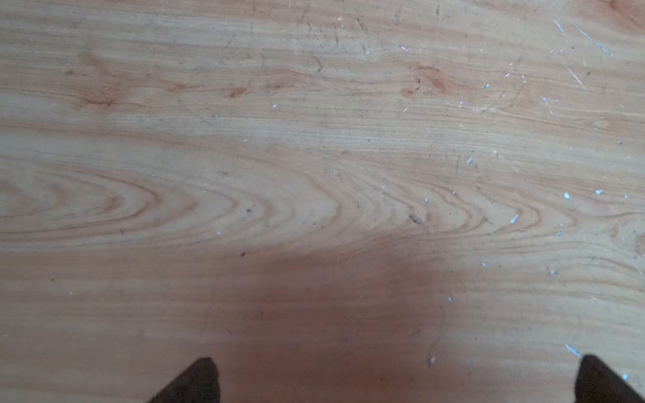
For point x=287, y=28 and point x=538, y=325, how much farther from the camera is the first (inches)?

3.4

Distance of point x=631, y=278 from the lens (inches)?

5.8

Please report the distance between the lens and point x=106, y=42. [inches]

9.3

